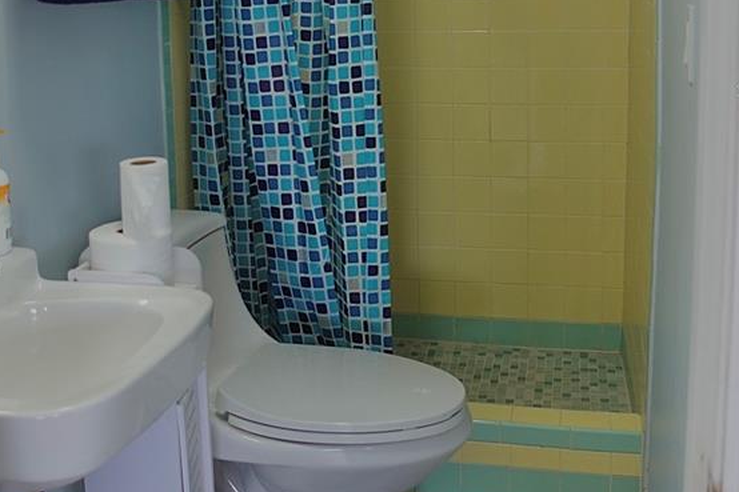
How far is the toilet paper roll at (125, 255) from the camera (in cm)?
177.8
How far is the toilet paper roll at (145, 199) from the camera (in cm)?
174.9
